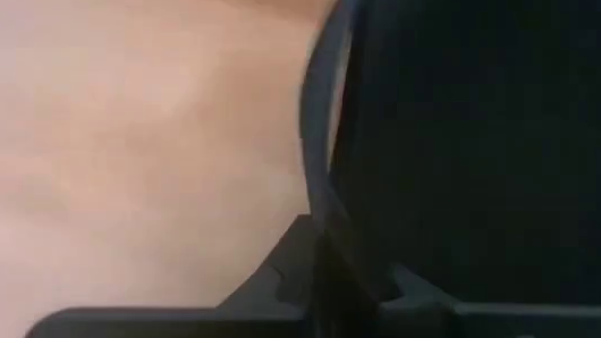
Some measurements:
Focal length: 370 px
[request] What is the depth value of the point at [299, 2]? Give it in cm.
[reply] 16.6 cm
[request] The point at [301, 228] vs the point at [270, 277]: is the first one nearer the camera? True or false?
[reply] false
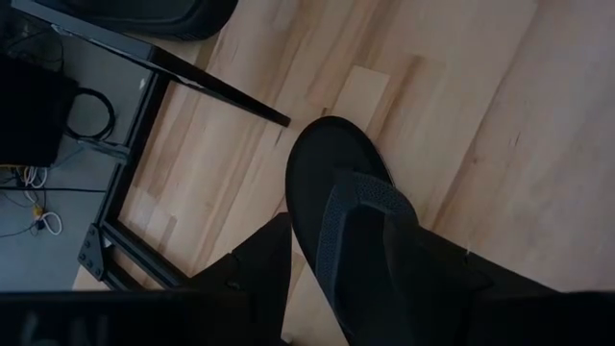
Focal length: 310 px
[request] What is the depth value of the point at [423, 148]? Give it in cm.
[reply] 28.9 cm
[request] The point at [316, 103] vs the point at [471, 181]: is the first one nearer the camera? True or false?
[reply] false
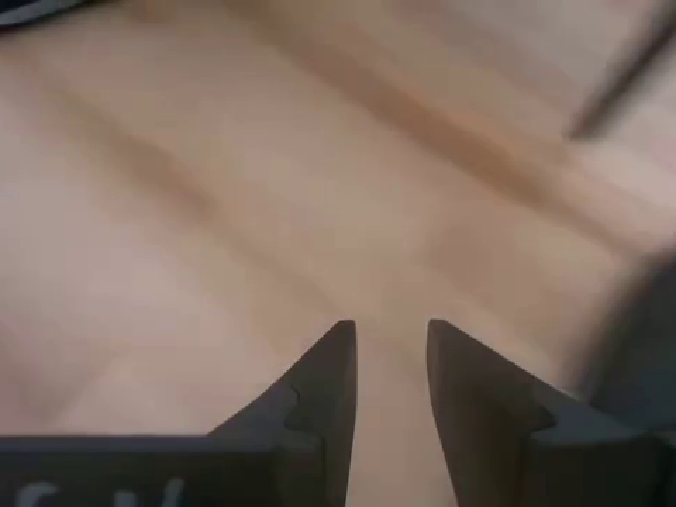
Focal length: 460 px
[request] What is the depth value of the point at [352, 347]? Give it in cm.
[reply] 9.2 cm
